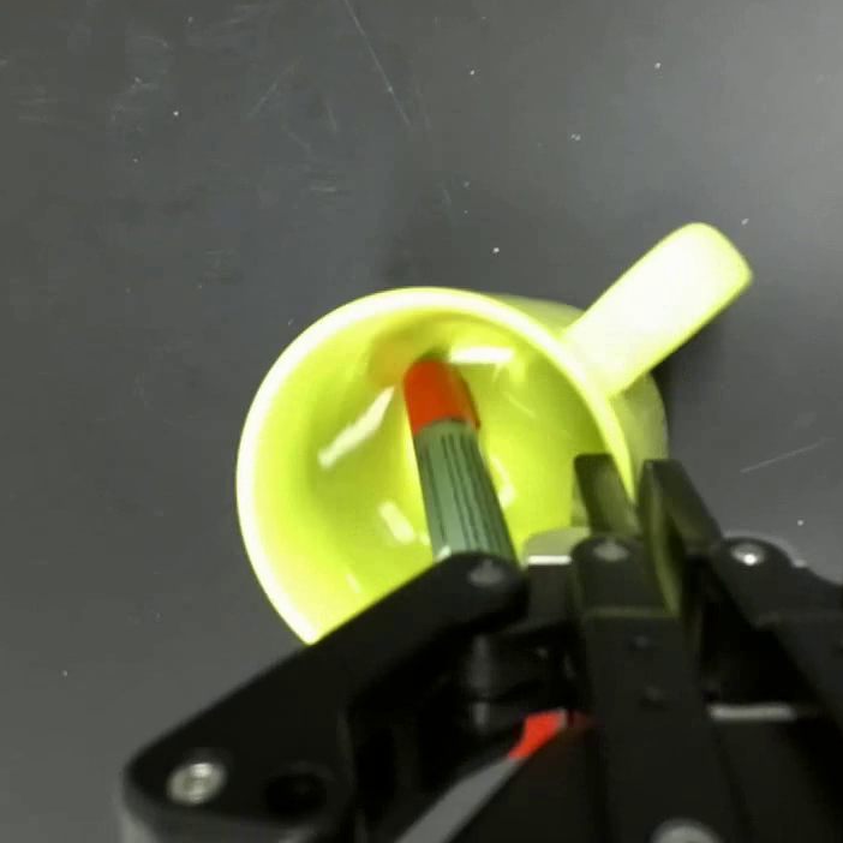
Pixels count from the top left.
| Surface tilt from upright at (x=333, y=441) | 12 deg |
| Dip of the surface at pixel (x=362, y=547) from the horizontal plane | 76 deg |
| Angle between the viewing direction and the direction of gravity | 22 deg |
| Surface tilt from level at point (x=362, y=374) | 81 deg |
